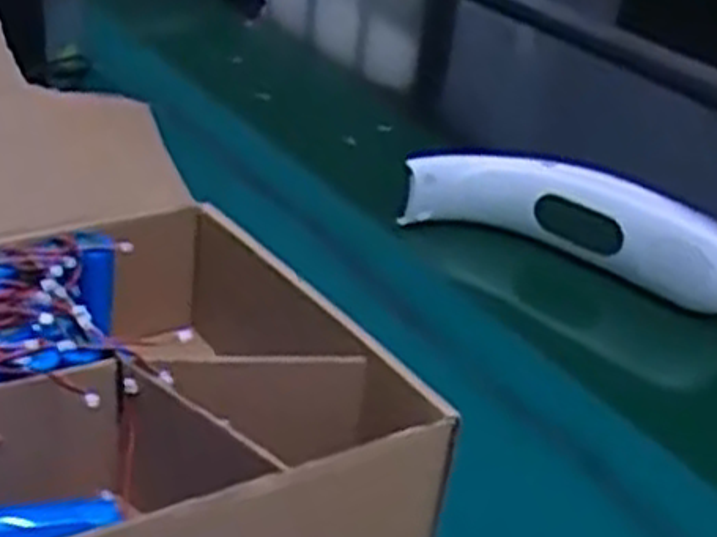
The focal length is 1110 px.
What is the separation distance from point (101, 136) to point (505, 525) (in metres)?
0.267

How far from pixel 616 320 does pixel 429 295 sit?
0.367 ft

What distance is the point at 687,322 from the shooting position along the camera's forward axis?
672 millimetres

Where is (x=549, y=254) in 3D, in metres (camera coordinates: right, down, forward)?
(0.114, -0.007, 0.703)

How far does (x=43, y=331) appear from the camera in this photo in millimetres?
412

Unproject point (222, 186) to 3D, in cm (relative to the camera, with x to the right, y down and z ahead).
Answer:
(-9.1, -5.5, 74.1)

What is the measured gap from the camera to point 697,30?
5.682ft

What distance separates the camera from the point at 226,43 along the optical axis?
1195 mm

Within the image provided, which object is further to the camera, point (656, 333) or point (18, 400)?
point (656, 333)

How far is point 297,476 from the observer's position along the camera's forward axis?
0.360m

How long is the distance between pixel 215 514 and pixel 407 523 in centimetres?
9.1

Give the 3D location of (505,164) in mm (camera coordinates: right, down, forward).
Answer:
(85, -61, 684)

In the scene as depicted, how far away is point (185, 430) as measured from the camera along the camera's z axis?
427 mm

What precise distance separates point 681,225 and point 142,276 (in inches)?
11.60

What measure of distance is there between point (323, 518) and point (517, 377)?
0.245 m

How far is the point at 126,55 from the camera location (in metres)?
0.920

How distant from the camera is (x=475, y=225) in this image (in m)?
0.708

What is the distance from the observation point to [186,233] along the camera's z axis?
1.715ft

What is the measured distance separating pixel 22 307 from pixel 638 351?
403mm
